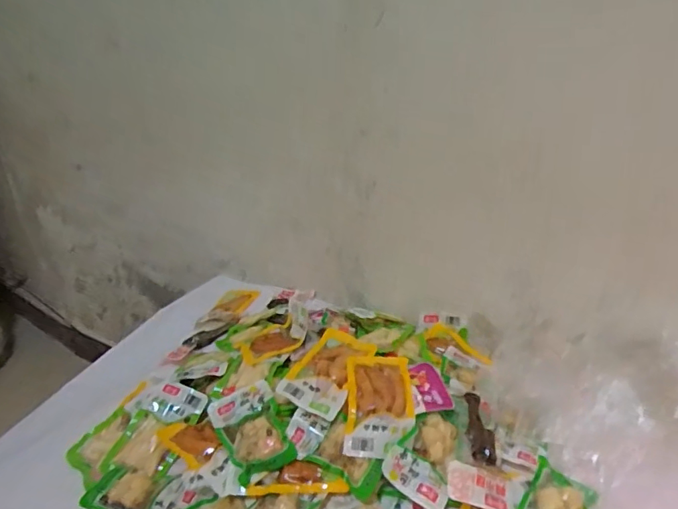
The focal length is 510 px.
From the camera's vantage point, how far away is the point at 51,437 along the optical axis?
71.9cm

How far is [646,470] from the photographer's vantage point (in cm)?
56.9

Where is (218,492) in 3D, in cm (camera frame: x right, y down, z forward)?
(-13.5, 26.7, 57.0)

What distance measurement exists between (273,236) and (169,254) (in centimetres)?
36.8

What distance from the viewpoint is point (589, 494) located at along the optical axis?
0.565m

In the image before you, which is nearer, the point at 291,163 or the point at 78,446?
the point at 78,446

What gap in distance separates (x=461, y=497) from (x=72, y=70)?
3.660ft

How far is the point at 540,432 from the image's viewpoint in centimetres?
62.2

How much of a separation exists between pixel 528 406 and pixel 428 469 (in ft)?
0.489

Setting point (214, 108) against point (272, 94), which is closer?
point (272, 94)

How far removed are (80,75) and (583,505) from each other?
1.194 meters

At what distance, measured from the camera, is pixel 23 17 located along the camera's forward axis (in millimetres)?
1064

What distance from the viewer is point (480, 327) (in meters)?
0.813

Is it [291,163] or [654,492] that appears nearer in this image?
[654,492]

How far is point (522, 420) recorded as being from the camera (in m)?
0.625

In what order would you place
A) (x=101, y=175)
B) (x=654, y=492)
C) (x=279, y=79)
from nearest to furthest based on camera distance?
(x=654, y=492) → (x=279, y=79) → (x=101, y=175)

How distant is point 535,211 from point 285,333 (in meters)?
0.407

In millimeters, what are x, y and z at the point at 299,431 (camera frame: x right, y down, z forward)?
(-47, 211, 605)

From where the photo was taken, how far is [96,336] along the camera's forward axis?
1637 millimetres

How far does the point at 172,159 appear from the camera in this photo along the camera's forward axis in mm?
1106

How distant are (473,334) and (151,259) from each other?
32.87 inches

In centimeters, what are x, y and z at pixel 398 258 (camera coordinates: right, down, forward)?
(9.8, 0.7, 83.8)

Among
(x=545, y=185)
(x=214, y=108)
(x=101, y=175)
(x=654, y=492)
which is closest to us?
(x=654, y=492)
